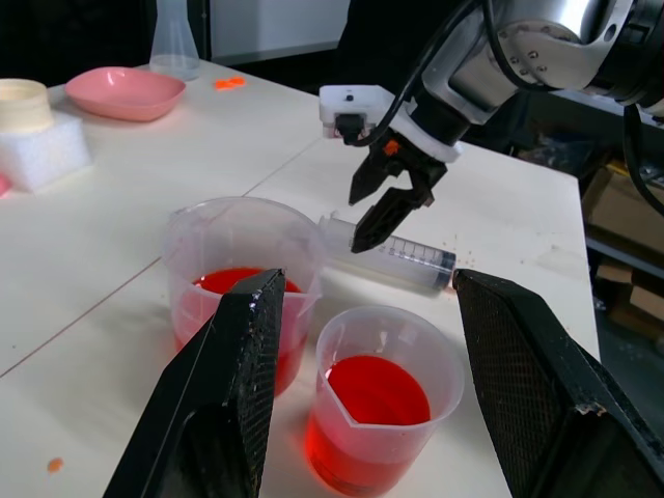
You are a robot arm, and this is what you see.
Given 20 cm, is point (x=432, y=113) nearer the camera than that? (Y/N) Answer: N
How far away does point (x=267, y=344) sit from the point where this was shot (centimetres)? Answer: around 7.9 cm
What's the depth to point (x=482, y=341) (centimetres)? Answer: around 8.6 cm
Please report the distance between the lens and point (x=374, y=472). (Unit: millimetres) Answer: around 217 mm
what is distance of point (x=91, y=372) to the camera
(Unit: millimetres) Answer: around 271 mm
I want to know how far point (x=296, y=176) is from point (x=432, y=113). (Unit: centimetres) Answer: around 25.9 cm
